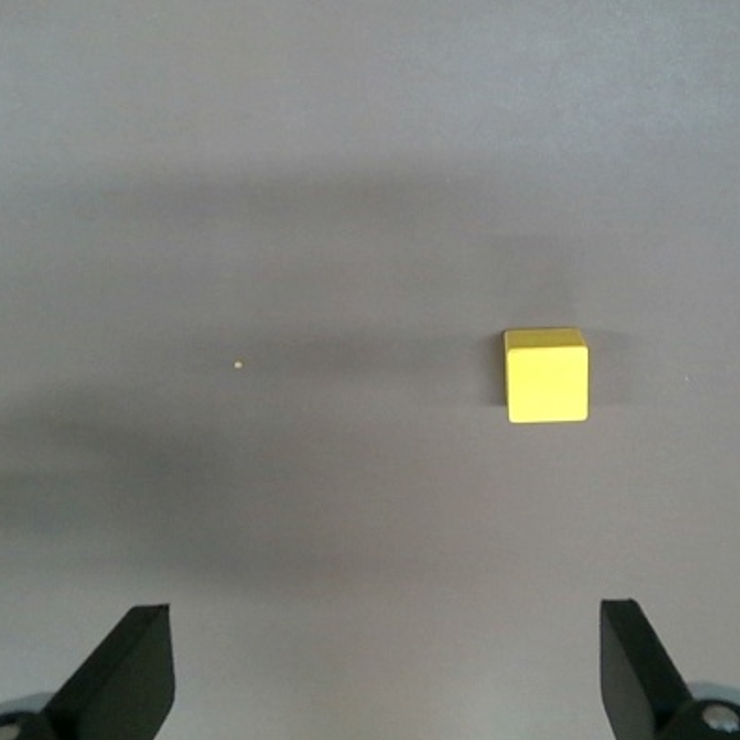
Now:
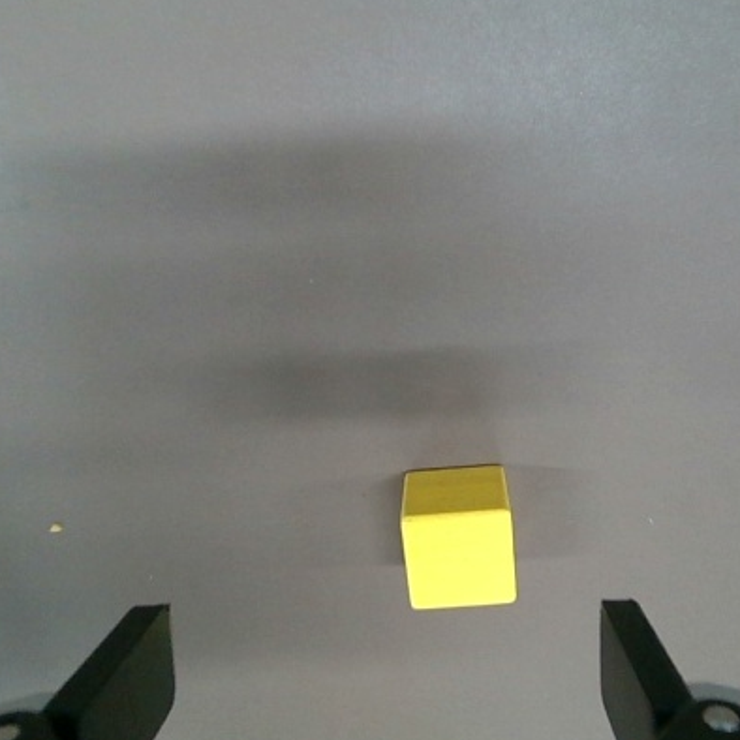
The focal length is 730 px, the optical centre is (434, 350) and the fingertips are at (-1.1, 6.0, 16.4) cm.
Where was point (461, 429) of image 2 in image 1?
[547, 297]
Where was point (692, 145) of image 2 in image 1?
[731, 89]
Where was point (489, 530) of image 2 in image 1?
[571, 360]
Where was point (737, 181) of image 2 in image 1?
out of view
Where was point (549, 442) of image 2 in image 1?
[615, 311]
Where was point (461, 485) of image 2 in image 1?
[548, 335]
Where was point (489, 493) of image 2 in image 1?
[571, 338]
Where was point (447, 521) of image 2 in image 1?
[540, 352]
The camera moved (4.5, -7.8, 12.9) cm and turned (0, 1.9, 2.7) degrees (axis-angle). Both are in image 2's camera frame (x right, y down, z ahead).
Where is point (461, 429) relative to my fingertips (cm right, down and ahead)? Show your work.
Match in image 1: (547, 297)
Lens distortion: small
Corrected for the turn = (547, 297) rotated by (0, -1.9, -2.7) degrees = (520, 293)
Disparity in y = 293 - 429 = -136 px
Pixels from centre = 293 - 350 = -57 px
Depth = (focal length * move down - pixels from centre * move ahead) / disparity = (730 * (-7.8) - (-57) * 12.9) / (-136) = (-5694 - (-735.3)) / (-136) = -4958.7 / (-136) = 36.5 cm
Right of the camera = (x - centre x) * depth / focal length = (461 - 434) * 36.5 / 730 = 1.4 cm
Down from the camera = (y - centre y) * depth / focal length = (429 - 350) * 36.5 / 730 = 4.0 cm
From the fingertips = (right, down, depth) - fingertips = (1.4, 4.0, 36.5) - (-1.1, 6.0, 16.4) = (2.5, -2.0, 20.1) cm
Between the fingers? no
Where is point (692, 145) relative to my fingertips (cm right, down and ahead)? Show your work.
Match in image 1: (731, 89)
Lens distortion: small
Corrected for the turn = (731, 89) rotated by (0, -1.9, -2.7) degrees = (691, 79)
Disparity in y = 79 - 145 = -66 px
Pixels from centre = 79 - 350 = -271 px
Depth = (focal length * move down - pixels from centre * move ahead) / disparity = (730 * (-7.8) - (-271) * 12.9) / (-66) = (-5694 - (-3495.9)) / (-66) = -2198.1 / (-66) = 33.3 cm
Right of the camera = (x - centre x) * depth / focal length = (692 - 434) * 33.3 / 730 = 11.8 cm
Down from the camera = (y - centre y) * depth / focal length = (145 - 350) * 33.3 / 730 = -9.4 cm
From the fingertips = (right, down, depth) - fingertips = (11.8, -9.4, 33.3) - (-1.1, 6.0, 16.4) = (12.9, -15.4, 16.9) cm
Between the fingers? no
